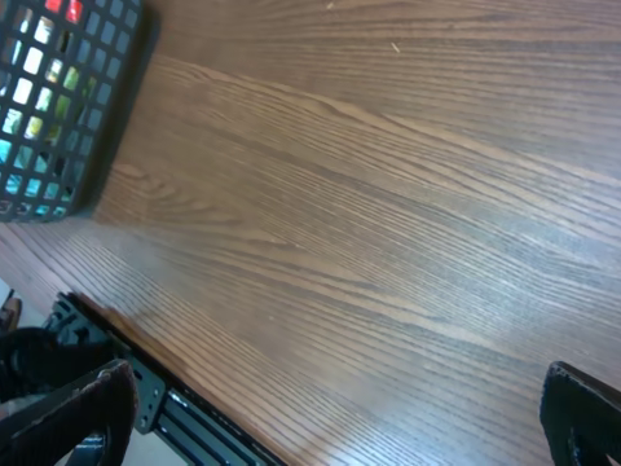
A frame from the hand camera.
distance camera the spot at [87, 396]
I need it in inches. 3.2 in.
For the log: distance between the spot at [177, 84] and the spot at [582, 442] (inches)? 23.8 in.
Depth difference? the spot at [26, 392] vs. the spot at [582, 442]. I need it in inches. 13.9 in.
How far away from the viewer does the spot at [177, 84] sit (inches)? 22.8 in.
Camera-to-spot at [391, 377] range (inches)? 15.3 in.
